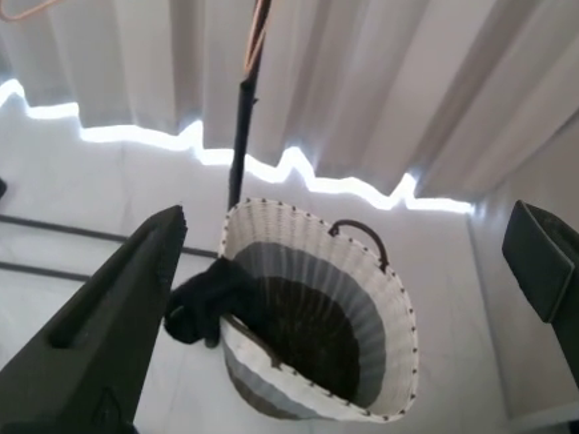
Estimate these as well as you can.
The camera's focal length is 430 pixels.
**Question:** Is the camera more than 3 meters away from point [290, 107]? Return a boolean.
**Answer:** False

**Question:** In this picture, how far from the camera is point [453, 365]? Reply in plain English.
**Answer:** The estimated depth of point [453, 365] from the camera is 1.31 meters.

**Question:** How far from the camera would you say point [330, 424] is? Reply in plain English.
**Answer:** In this image, the depth of point [330, 424] is roughly 1.16 meters.

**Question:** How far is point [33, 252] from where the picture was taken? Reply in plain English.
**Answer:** Point [33, 252] appears at a camera distance of 1.26 meters.

